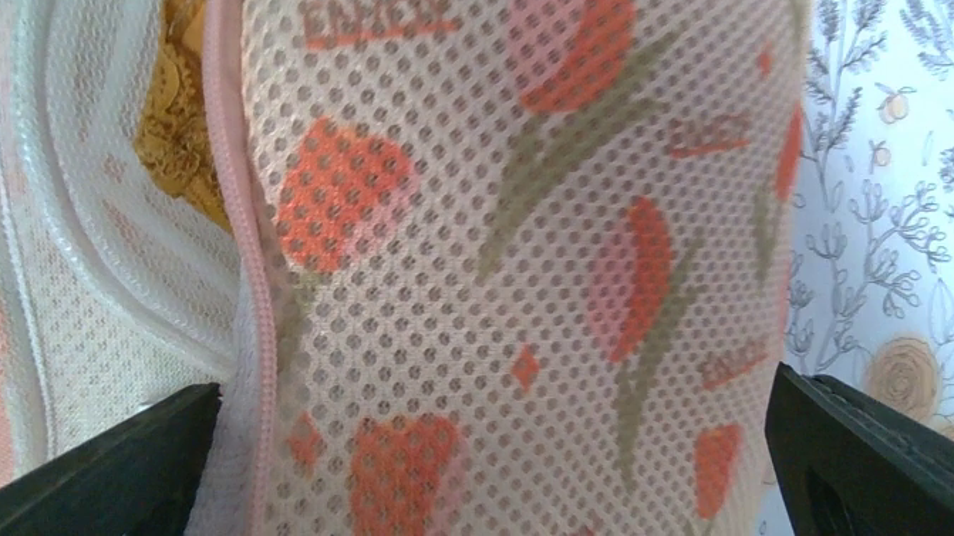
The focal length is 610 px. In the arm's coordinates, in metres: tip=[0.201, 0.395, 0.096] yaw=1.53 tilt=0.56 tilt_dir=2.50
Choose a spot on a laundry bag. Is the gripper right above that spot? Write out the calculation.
Laundry bag: at (376, 94)
Where the gripper would land: (513, 417)
Offset right in the image ≈ -0.022 m
Offset up in the image ≈ 0.049 m
Image right, in the arm's axes = (cos(yaw), sin(yaw)) = (cos(1.53), sin(1.53)) = (0.041, 0.999)
Image up, in the arm's axes = (-sin(yaw), cos(yaw)) = (-0.999, 0.041)
Move = offset right · image right + offset up · image up = -0.022 · (0.041, 0.999) + 0.049 · (-0.999, 0.041) = (-0.050, -0.020) m
Goal = tip + move = (0.201, 0.395) + (-0.050, -0.020) = (0.151, 0.375) m
Length of the move = √((-0.050)² + (-0.020)²) = 0.054 m
Lined up (within 0.02 m)? 0.054 ≥ 0.02, so no
